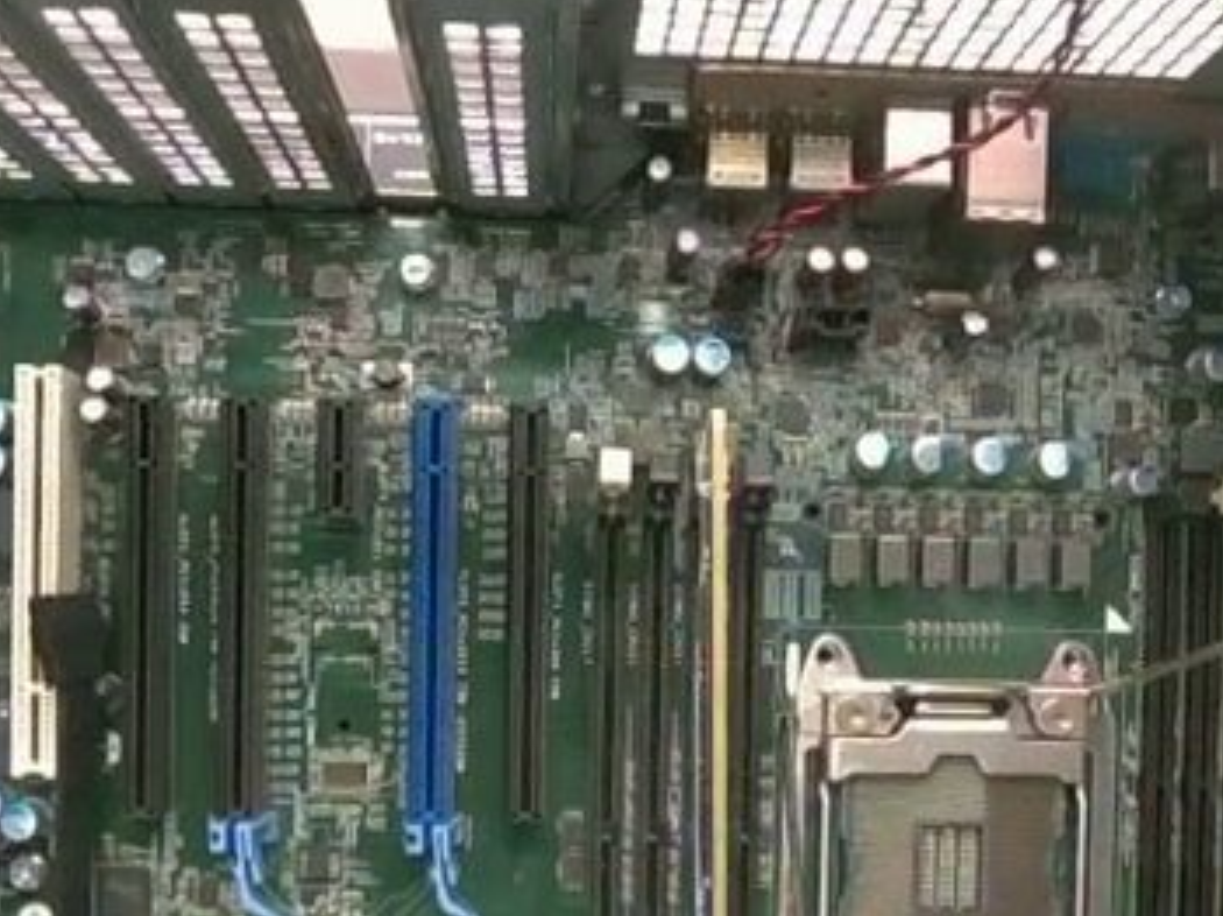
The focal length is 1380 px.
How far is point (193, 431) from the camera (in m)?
0.299
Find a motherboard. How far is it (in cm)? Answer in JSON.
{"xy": [766, 571], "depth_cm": 30.8}
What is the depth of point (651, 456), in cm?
28.8
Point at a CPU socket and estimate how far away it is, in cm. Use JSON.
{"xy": [945, 851], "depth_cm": 31.0}
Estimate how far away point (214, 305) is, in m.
0.299
